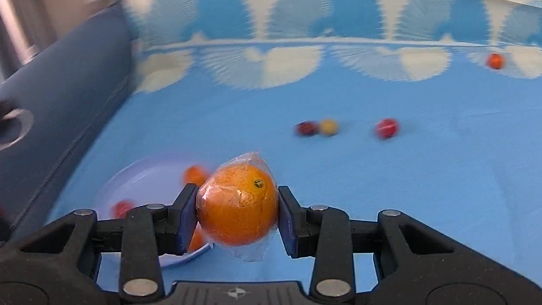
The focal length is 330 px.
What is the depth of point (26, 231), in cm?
37.0
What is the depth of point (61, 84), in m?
0.53
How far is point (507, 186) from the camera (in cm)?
33.4
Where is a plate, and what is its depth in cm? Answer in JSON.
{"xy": [152, 179], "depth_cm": 47.2}
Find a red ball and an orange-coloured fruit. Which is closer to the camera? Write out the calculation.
Red ball: at (387, 127), depth ≈ 46.3 cm
Orange-coloured fruit: at (237, 202), depth ≈ 11.7 cm
Comparison: 11.7 < 46.3
Answer: orange-coloured fruit
